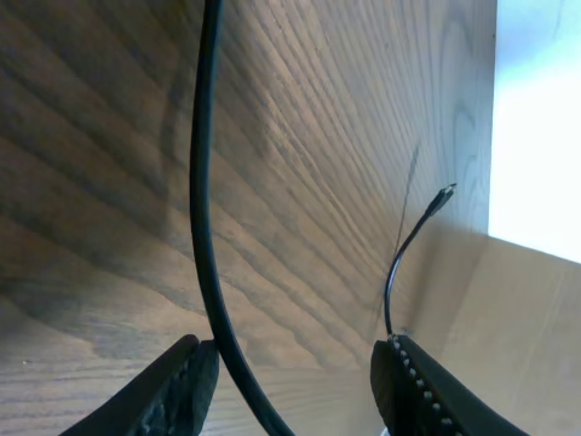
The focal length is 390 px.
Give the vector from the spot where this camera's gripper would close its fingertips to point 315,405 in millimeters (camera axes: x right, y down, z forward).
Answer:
(18, 104, 192)

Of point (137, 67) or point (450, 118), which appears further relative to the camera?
point (450, 118)

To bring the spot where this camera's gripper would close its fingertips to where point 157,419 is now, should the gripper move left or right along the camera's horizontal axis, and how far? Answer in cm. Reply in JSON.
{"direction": "left", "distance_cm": 2.3}

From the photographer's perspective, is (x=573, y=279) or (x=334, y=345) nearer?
(x=334, y=345)

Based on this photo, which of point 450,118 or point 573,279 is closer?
point 450,118

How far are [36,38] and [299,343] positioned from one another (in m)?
0.195

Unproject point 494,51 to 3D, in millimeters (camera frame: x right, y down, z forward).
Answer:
(213, -174, 403)

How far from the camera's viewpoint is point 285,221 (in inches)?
6.88

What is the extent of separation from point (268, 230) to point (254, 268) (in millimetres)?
17

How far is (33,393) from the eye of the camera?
0.331 ft

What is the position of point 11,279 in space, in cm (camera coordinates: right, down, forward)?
(-6.2, 1.4, 8.8)

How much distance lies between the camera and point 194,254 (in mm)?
134

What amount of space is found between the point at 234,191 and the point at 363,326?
0.226 meters

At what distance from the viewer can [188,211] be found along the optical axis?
0.412 feet

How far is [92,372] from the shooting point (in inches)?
4.50

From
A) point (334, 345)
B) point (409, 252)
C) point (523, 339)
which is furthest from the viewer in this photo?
point (523, 339)

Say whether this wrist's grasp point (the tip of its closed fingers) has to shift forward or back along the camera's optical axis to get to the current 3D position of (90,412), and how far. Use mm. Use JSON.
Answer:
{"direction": "forward", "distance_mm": 23}

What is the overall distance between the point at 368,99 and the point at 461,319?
86.8cm

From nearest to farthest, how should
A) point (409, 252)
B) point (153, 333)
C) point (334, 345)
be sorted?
point (153, 333) < point (334, 345) < point (409, 252)

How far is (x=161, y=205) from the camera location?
11.6 centimetres

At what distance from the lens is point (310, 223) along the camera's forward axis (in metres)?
0.195

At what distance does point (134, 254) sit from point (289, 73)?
0.084 m

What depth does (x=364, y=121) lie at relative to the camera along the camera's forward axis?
210 millimetres

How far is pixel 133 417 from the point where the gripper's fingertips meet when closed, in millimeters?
44

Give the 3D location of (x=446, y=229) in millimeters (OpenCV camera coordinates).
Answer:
(196, 14, 492)

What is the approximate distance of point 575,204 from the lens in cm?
63.9

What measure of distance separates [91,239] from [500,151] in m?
0.624
